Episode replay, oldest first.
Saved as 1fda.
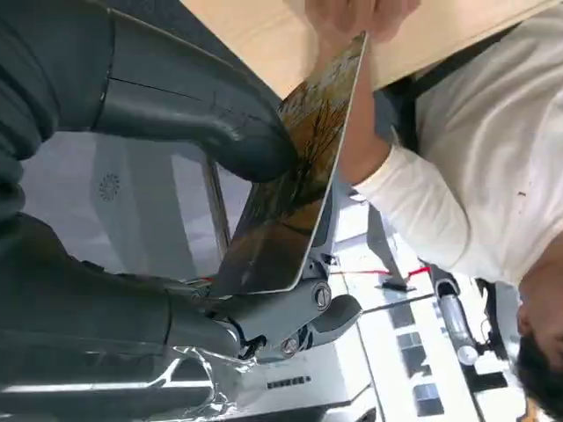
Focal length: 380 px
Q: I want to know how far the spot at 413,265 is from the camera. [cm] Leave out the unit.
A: 366.1
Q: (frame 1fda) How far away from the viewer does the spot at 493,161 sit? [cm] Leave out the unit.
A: 67.2
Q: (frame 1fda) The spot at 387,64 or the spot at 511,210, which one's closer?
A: spot at 387,64
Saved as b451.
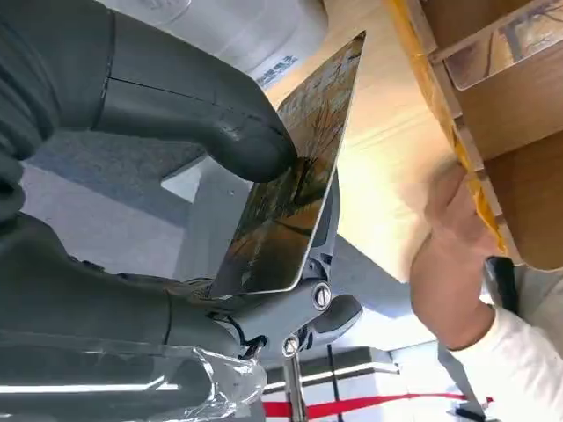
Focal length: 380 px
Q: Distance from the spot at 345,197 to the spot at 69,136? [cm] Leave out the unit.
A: 118.2
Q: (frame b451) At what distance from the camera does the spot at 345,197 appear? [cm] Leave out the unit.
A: 35.7
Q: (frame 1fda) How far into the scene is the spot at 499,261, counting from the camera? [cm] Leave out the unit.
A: 69.0
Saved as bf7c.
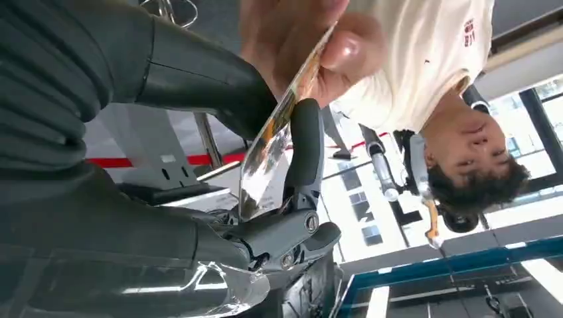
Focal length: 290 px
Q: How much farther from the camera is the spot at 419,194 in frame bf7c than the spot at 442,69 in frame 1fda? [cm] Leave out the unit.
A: 93.0
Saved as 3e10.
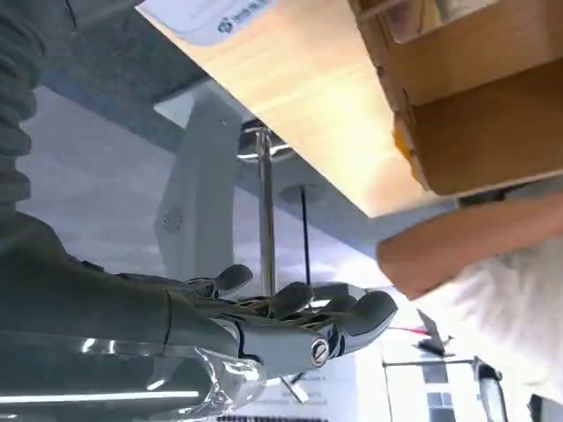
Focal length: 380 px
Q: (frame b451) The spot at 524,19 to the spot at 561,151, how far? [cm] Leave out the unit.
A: 6.6
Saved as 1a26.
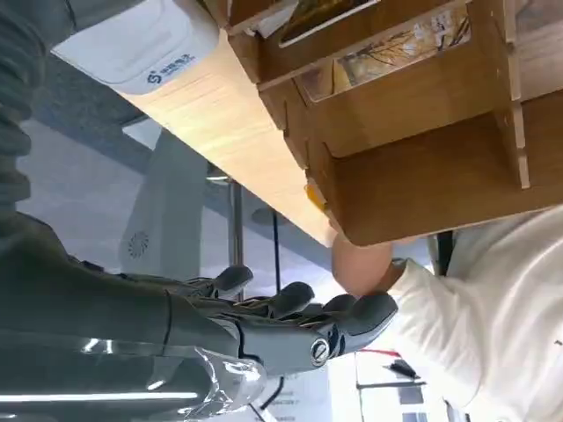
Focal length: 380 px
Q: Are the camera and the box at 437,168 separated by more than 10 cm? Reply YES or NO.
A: YES.
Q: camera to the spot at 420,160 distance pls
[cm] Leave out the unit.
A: 22.3
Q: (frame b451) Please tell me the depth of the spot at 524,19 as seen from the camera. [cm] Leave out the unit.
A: 15.0
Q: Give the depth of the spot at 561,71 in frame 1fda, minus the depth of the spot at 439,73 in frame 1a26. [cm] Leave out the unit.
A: 46.1
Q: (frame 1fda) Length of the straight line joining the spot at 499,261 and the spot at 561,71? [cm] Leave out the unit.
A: 35.1
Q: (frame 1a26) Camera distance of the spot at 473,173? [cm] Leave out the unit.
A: 20.7
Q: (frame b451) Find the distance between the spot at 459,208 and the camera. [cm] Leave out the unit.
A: 35.8
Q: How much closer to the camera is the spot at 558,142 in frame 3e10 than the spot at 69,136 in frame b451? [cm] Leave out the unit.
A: 104.9
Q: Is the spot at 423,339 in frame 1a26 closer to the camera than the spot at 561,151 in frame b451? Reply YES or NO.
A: NO.
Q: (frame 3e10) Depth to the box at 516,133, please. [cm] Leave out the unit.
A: 20.3
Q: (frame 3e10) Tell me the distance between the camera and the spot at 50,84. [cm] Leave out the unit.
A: 133.5
